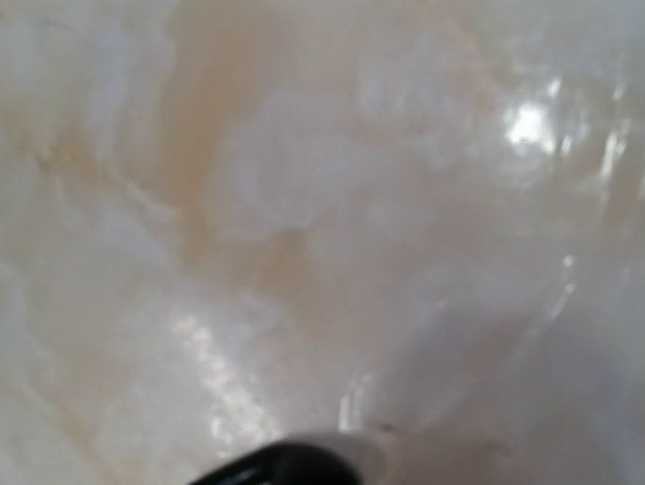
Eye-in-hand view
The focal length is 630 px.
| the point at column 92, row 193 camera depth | 0.12 meters |
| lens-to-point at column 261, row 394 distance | 0.11 meters |
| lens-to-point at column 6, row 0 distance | 0.14 meters |
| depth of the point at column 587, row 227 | 0.09 meters |
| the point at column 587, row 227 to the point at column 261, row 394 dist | 0.06 meters |
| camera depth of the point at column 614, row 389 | 0.09 meters |
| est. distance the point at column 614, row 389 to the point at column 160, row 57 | 0.10 meters |
